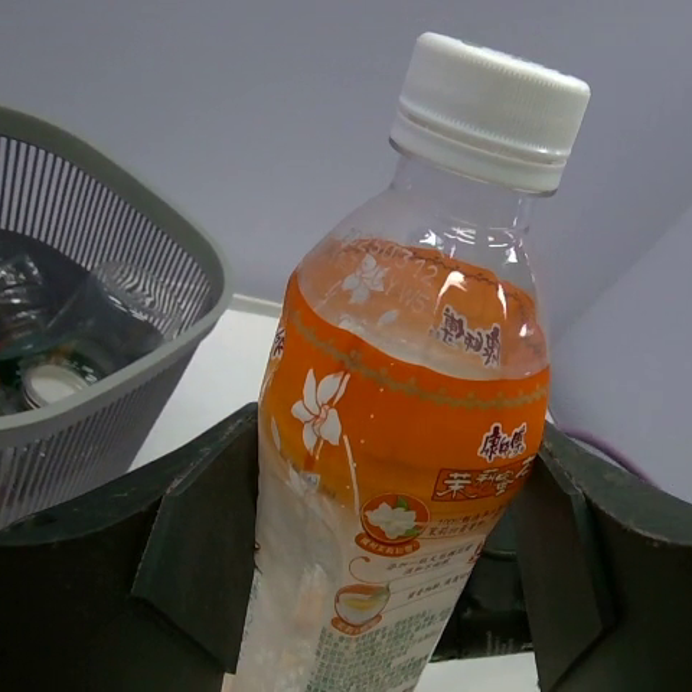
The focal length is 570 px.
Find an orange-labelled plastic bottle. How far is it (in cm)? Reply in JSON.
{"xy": [408, 418], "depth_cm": 9.1}
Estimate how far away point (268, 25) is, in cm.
58.7
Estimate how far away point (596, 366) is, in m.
1.08
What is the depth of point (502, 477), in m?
0.10
